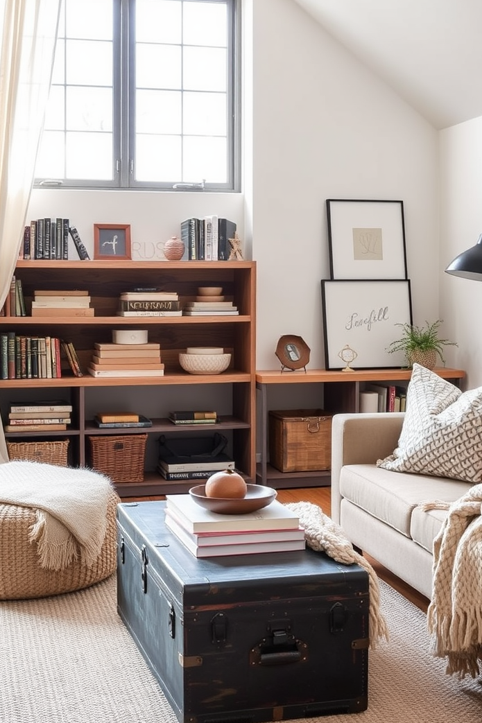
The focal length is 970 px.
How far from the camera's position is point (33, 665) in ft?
9.27

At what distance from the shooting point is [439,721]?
7.94ft

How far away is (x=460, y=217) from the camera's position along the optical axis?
546cm

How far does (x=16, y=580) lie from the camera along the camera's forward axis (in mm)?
3393

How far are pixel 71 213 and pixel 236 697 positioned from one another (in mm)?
3503

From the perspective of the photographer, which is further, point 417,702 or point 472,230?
point 472,230

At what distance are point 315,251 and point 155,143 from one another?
3.65ft

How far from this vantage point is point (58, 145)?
17.7 feet

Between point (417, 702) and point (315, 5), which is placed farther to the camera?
point (315, 5)

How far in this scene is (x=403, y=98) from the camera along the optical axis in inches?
224

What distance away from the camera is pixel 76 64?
542cm

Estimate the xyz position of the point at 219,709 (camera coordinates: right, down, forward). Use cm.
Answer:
(-5, 84, 239)

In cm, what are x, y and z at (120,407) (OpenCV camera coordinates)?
(-68, 26, 549)

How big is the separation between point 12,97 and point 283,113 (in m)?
1.53

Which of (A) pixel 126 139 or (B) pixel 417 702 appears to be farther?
(A) pixel 126 139

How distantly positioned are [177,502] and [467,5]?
280 cm

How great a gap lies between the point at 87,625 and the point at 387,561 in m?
1.02

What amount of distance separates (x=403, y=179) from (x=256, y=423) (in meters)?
1.74

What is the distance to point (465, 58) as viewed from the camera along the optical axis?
4744 mm

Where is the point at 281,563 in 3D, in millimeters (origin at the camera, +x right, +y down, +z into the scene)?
(106, 522, 2531)

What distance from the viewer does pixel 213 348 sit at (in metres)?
5.31
